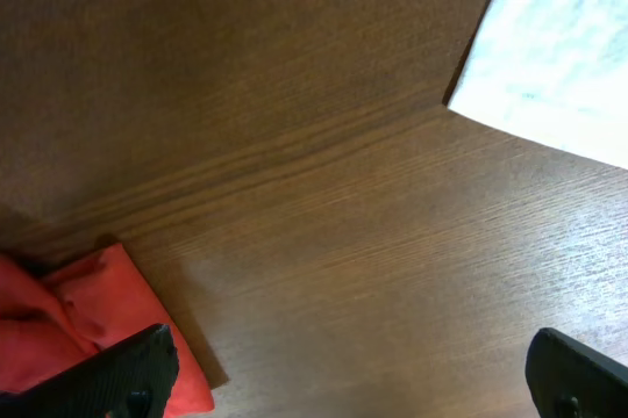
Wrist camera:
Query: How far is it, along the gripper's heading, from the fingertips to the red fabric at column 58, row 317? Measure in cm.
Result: 13.6 centimeters
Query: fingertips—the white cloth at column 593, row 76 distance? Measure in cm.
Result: 23.1 centimeters
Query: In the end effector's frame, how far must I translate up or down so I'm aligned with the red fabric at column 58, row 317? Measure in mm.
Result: Down 111 millimeters
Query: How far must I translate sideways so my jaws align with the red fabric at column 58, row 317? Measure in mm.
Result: Left 209 millimeters
